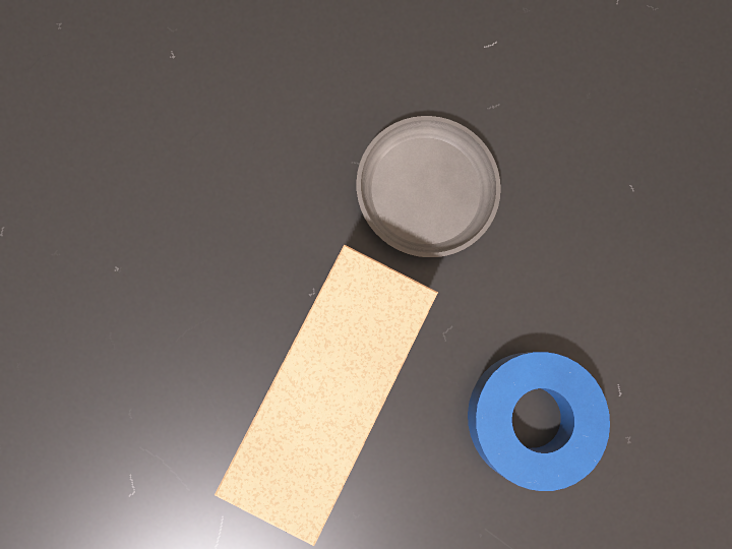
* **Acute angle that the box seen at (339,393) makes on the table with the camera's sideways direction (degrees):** 63
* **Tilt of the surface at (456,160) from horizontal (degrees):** 0
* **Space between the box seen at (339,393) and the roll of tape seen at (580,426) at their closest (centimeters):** 4.5
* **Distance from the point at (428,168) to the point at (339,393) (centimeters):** 13.7
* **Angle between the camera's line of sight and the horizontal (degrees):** 82
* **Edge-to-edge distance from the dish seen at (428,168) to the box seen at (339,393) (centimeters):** 1.7
